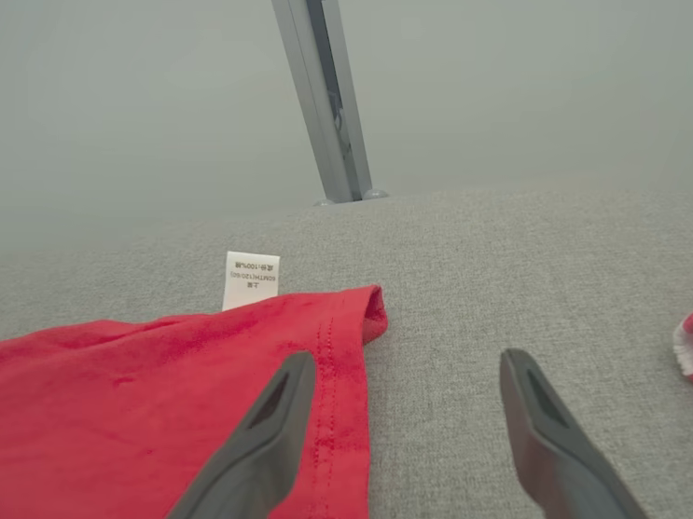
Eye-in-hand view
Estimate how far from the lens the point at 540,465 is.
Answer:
Looks like 0.074 m.
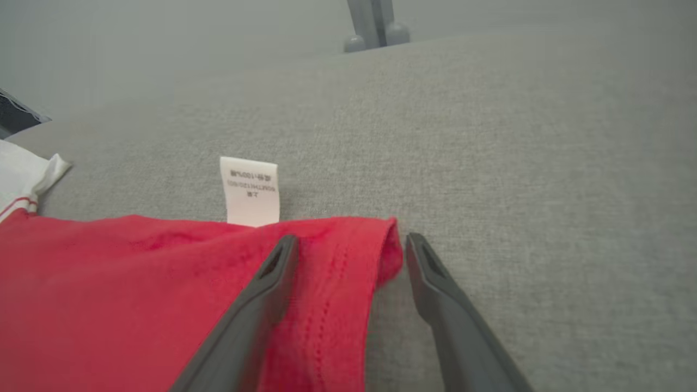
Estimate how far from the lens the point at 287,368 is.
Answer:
Looks like 0.082 m.
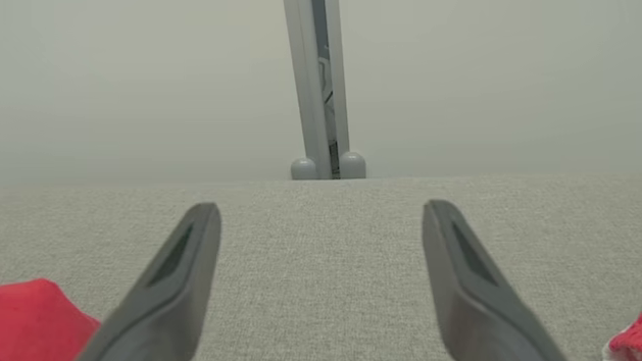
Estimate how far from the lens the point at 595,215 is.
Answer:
Looks like 0.363 m.
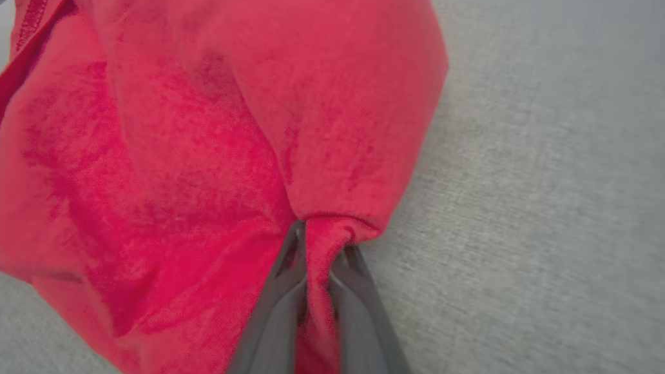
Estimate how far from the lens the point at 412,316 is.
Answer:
Looks like 0.096 m.
